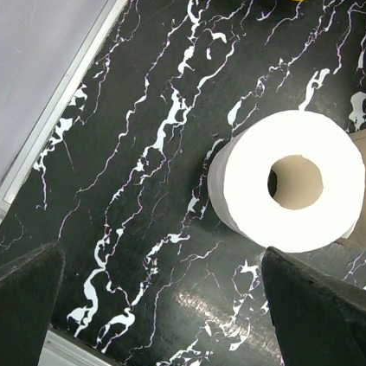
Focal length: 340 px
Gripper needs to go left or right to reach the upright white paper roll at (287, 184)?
Right.
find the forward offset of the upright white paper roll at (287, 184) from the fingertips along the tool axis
13.5cm.
